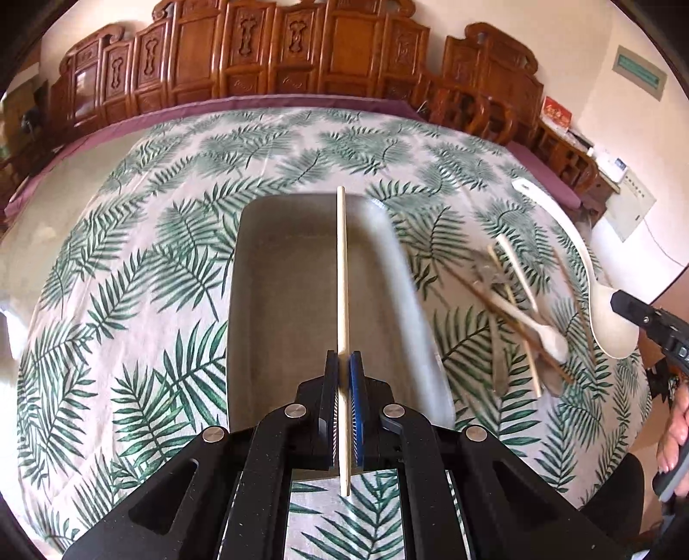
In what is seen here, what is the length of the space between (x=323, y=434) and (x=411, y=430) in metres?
0.027

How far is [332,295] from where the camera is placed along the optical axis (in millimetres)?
223

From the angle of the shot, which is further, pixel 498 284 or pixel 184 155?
pixel 184 155

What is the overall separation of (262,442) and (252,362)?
4.95 inches

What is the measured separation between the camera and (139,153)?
33.6 cm

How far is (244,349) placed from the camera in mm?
171

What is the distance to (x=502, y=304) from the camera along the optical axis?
0.241m

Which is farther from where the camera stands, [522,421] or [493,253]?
[493,253]

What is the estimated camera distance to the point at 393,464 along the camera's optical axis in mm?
64

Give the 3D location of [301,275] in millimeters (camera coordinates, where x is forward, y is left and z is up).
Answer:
(229, 37, 15)

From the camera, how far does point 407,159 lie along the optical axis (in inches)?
15.65

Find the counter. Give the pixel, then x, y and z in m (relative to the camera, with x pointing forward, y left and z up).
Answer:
(129, 259), at (0.213, 0.228, 0.036)

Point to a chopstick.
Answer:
(341, 276)

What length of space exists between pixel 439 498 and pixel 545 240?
46.3 centimetres

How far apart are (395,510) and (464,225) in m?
0.324

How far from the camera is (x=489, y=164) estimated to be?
477mm

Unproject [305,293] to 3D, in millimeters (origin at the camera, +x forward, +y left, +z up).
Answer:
(220, 33, 0)

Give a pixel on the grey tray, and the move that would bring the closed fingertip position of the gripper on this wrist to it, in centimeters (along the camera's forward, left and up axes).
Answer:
[276,328], offset (6.9, 5.2, 0.8)

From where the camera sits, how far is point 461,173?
40.9cm

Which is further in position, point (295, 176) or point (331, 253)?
point (295, 176)
